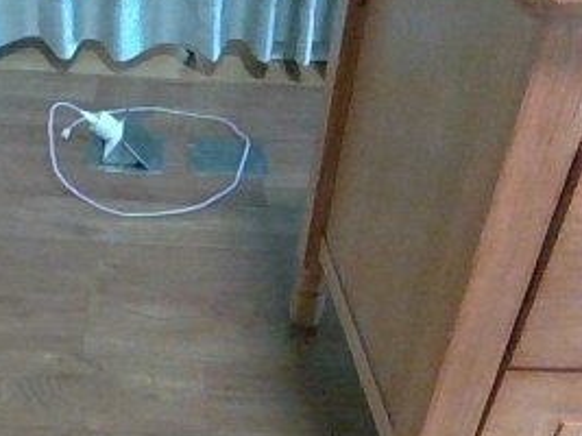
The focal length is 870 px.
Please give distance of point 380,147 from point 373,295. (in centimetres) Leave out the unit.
12.2

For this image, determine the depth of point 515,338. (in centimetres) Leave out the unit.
55.1

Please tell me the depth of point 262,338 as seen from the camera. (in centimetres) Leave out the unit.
99.2

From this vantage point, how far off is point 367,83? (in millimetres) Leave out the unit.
770

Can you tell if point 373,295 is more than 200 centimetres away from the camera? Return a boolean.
False

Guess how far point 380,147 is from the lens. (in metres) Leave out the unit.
0.725

